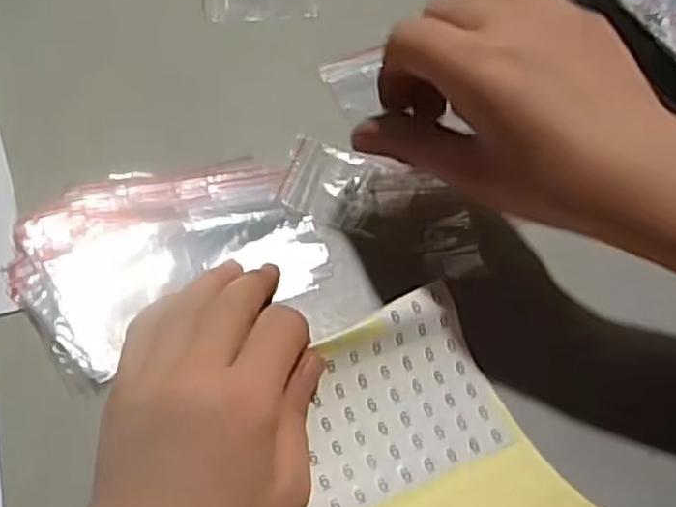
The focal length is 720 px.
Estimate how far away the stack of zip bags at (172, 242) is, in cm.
35.3
